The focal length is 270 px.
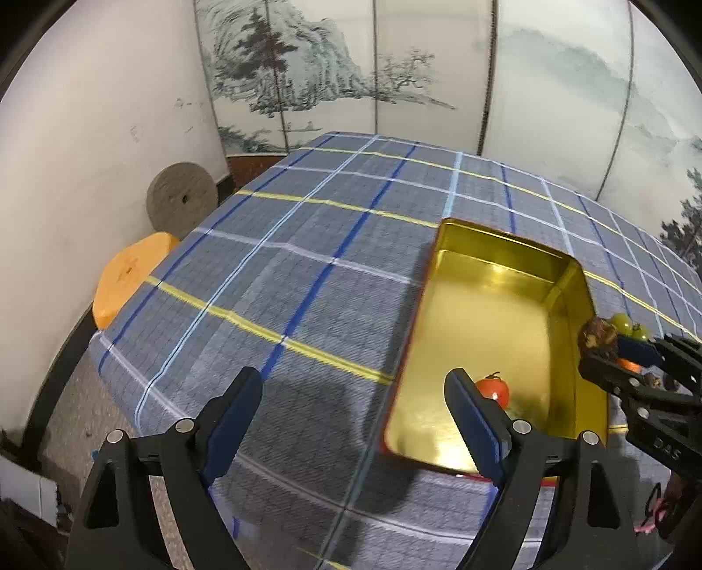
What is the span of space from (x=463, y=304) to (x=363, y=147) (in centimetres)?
44.6

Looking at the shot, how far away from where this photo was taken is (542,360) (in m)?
0.206

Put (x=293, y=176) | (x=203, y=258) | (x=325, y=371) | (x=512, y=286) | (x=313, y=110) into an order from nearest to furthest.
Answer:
(x=325, y=371) → (x=512, y=286) → (x=203, y=258) → (x=293, y=176) → (x=313, y=110)

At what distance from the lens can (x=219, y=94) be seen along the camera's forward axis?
1.069 meters

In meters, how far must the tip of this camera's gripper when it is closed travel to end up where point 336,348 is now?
0.099

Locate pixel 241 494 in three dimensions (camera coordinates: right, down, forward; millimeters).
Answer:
(-82, 147, 148)

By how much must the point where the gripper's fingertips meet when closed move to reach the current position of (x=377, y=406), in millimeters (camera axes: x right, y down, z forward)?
(20, 50, 65)

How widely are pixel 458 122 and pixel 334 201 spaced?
0.713 meters

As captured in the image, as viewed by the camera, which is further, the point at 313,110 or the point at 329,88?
the point at 313,110

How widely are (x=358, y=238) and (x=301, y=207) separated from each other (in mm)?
114

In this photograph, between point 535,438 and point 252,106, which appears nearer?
point 535,438

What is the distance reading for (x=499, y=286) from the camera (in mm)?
264

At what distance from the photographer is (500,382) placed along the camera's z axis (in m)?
0.172

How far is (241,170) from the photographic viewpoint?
1494mm

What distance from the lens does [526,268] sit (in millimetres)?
268

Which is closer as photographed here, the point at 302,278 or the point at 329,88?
the point at 302,278

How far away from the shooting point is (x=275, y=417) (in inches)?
7.49

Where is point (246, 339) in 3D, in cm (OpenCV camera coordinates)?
(-9.8, 4.0, 23.7)

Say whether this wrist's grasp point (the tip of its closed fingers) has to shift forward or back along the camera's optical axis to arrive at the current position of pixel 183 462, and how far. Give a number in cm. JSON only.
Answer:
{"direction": "back", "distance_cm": 7.9}

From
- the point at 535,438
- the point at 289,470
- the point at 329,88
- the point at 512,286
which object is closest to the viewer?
the point at 535,438

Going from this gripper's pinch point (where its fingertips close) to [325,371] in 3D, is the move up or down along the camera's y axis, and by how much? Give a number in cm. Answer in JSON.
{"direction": "down", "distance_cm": 2.7}

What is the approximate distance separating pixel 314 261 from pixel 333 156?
12.72 inches

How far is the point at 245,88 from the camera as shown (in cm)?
101.7

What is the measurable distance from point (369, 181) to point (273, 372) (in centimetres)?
33.8

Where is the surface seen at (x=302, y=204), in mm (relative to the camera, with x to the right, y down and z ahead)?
(-72, -136, 379)

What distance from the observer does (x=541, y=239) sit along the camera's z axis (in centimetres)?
32.1

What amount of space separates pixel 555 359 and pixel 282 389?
0.843ft
